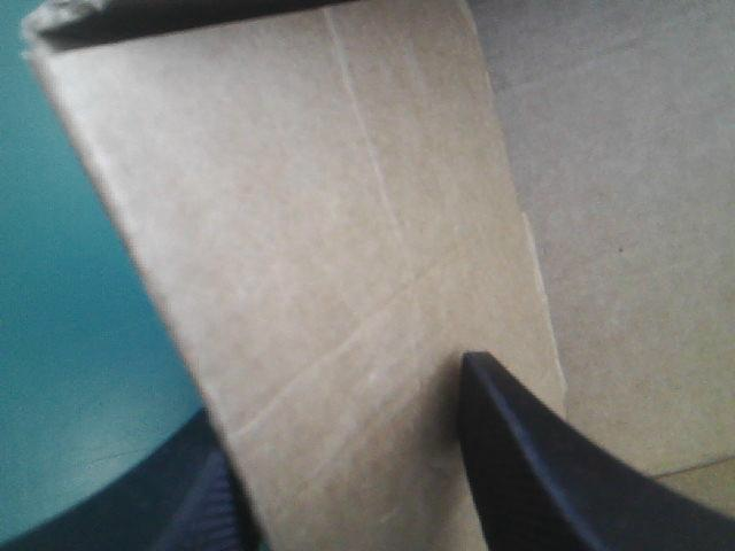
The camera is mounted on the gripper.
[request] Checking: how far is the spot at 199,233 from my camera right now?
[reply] About 74 mm.
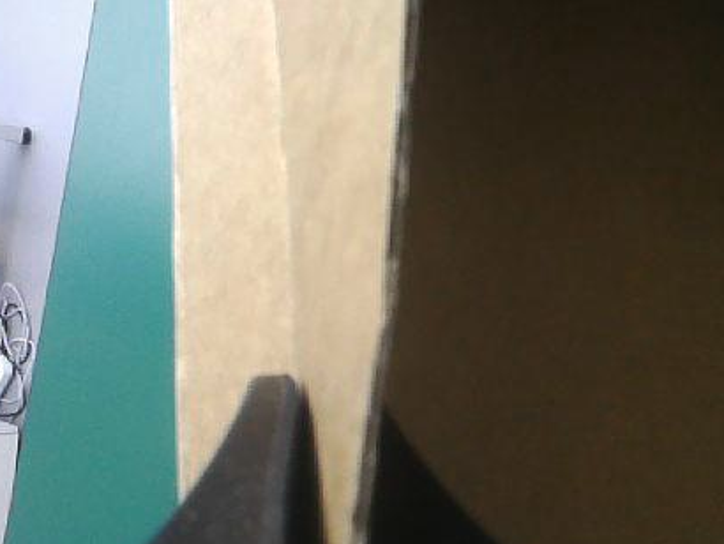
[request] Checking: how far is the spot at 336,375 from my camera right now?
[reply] About 93 mm.
